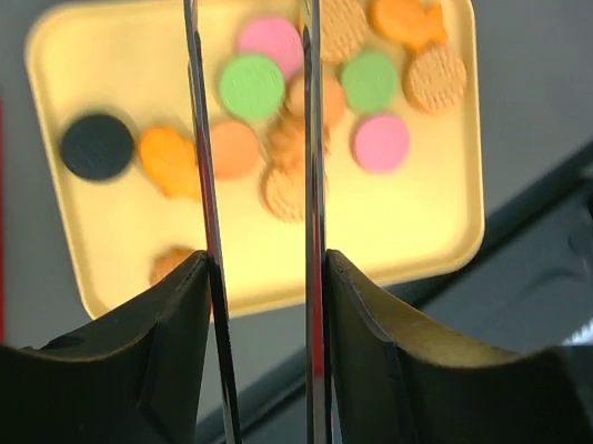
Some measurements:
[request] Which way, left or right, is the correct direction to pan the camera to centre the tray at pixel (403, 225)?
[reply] right
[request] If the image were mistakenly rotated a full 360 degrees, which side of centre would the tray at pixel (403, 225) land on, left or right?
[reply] right
